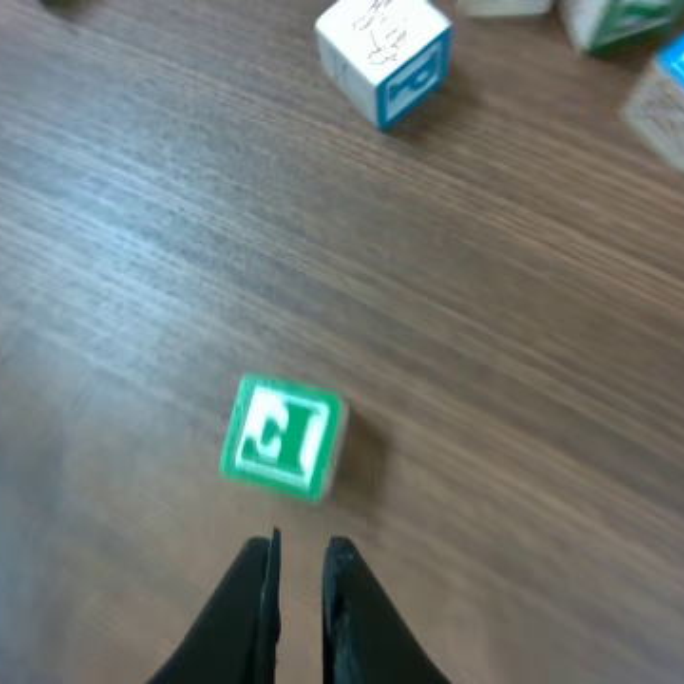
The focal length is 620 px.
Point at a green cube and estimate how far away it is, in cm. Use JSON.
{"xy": [291, 417], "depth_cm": 17.2}
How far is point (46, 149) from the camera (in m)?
0.234
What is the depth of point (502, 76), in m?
0.213
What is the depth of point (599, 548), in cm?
18.4
